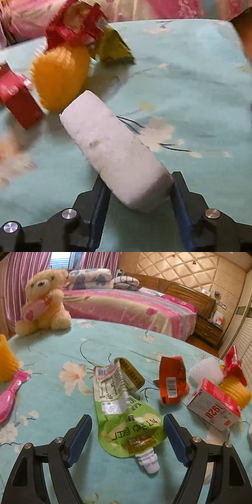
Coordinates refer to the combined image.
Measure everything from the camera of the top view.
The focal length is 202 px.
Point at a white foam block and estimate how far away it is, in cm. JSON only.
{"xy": [115, 148], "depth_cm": 10.2}
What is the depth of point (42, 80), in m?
0.19
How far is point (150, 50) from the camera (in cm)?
27.2
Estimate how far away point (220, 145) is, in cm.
15.2
